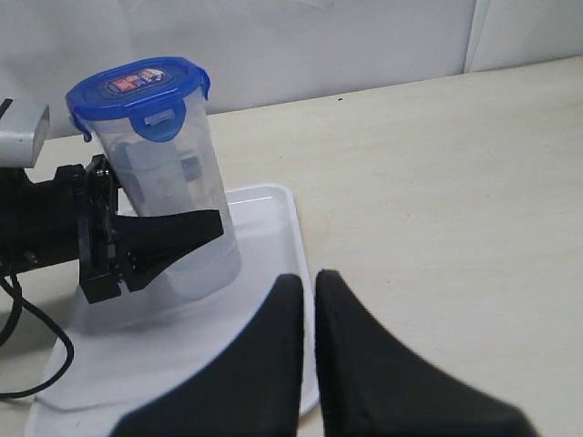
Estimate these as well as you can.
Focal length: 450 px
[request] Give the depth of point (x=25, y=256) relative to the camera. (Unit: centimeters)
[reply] 27.7 centimeters
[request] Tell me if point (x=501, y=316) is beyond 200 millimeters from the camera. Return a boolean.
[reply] true
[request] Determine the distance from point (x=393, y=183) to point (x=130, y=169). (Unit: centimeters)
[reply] 27.2 centimeters
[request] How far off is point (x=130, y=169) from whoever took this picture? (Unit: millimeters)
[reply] 291 millimeters
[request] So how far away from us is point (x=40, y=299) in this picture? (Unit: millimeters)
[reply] 396 millimeters
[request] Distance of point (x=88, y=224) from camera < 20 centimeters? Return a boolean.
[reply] false
